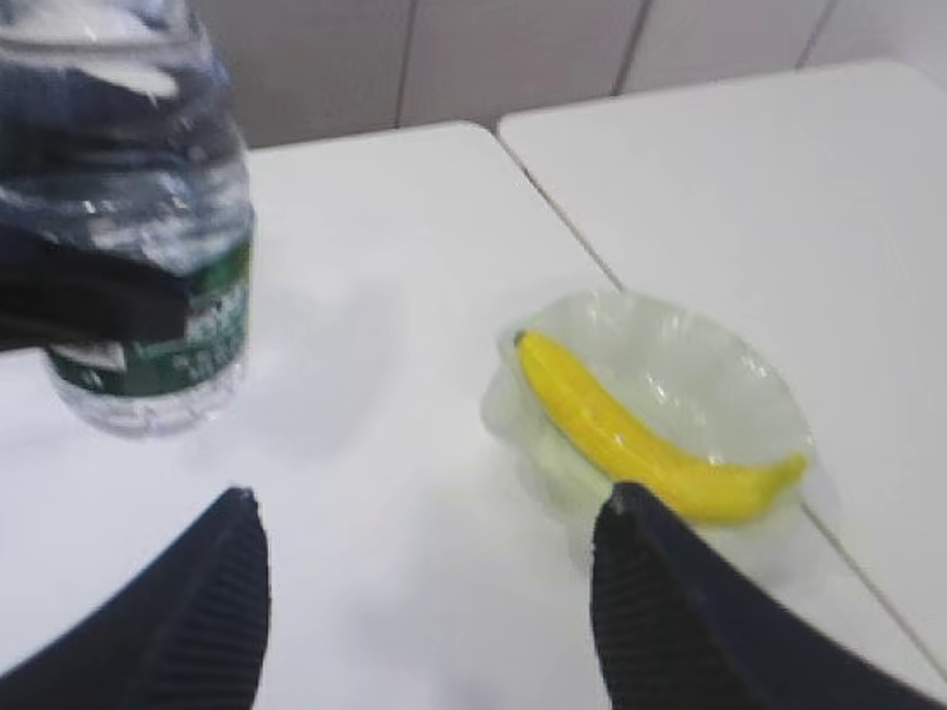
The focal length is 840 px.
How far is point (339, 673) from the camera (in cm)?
46.6
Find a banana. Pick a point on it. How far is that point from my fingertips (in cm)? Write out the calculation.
Where the fingertips would meet: at (426, 509), depth ≈ 12.1 cm
Banana: at (703, 492), depth ≈ 52.7 cm
Ahead = object depth - fingertip depth = 52.7 - 12.1 = 40.6 cm
Right of the fingertips ≈ 16.9 cm
Down from the fingertips ≈ 7.4 cm
Straight-line distance = √(ahead² + right² + down²) = √(40.6² + 16.9² + 7.4²) = 44.6 cm
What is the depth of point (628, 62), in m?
1.641
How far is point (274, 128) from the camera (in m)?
1.469
